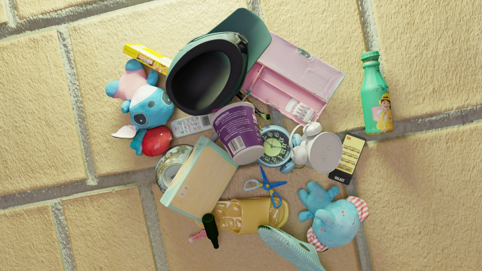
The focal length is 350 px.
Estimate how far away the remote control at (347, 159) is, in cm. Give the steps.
Opposite edges: (356, 135), (338, 181)
Actual size across the line of sight ≈ 13.5 cm
Apparent size = √((356 − 338)² + (181 − 135)²) = 49 px
Distance from the camera = focal length × actual size / apparent size = 350 × 13.5 / 49 = 96.4 cm
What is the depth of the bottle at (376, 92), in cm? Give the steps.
Opposite edges: (369, 51), (380, 133)
Actual size across the line of sight ≈ 21.2 cm
Apparent size = √((380 − 369)² + (133 − 51)²) = 83 px
Distance from the camera = focal length × actual size / apparent size = 350 × 21.2 / 83 = 89.4 cm
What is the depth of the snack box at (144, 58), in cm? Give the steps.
Opposite edges: (124, 44), (168, 68)
Actual size across the line of sight ≈ 13.7 cm
Apparent size = √((168 − 124)² + (68 − 44)²) = 50 px
Distance from the camera = focal length × actual size / apparent size = 350 × 13.7 / 50 = 95.9 cm
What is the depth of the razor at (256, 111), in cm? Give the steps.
Opposite edges: (237, 93), (270, 120)
Actual size across the line of sight ≈ 11.7 cm
Apparent size = √((270 − 237)² + (120 − 93)²) = 43 px
Distance from the camera = focal length × actual size / apparent size = 350 × 11.7 / 43 = 95.2 cm
